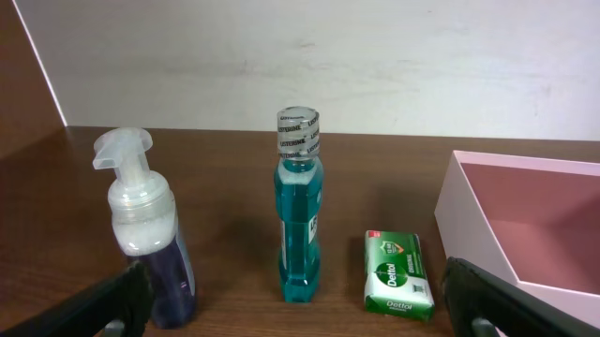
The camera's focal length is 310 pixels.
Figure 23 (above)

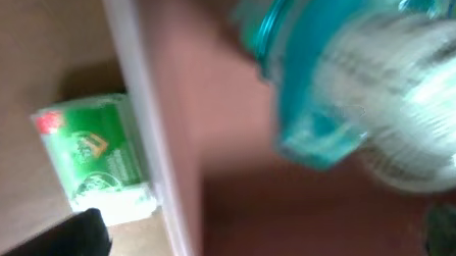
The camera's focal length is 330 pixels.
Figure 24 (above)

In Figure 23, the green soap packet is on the right.
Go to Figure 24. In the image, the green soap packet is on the left.
